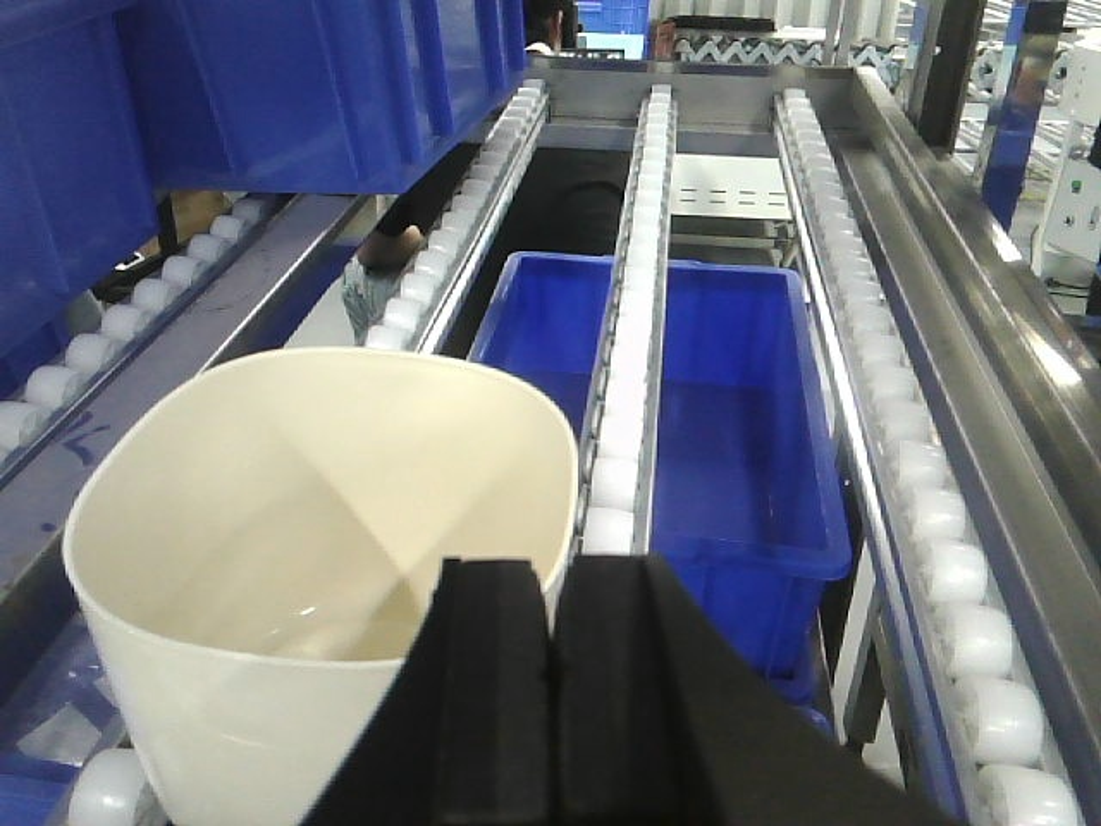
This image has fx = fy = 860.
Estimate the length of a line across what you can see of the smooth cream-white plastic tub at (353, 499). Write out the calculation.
True size ≈ 14.3 cm
Opposite edges: (121, 707), (497, 371)
Size in the image = sqrt((497 - 121)^2 + (707 - 371)^2) = 504 px
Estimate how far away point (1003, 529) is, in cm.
44.4
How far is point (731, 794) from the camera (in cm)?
6.8
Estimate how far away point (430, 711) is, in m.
0.086
